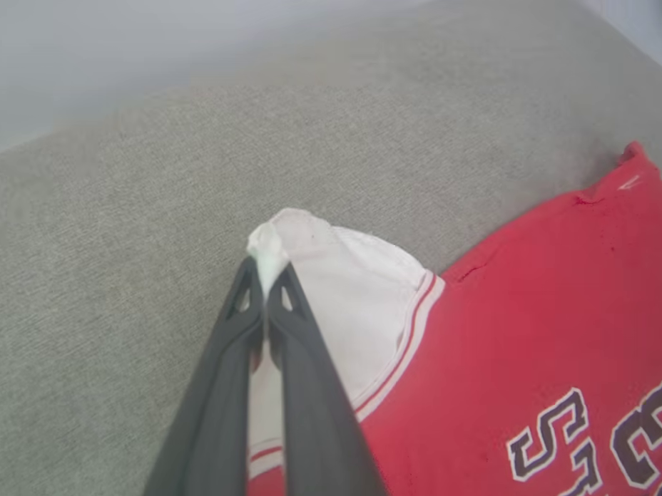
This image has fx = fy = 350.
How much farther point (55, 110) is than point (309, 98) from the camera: 0.07 m.
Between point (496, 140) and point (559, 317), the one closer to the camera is point (559, 317).
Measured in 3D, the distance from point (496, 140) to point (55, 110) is 0.47 m.
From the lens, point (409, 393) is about 0.21 m away.
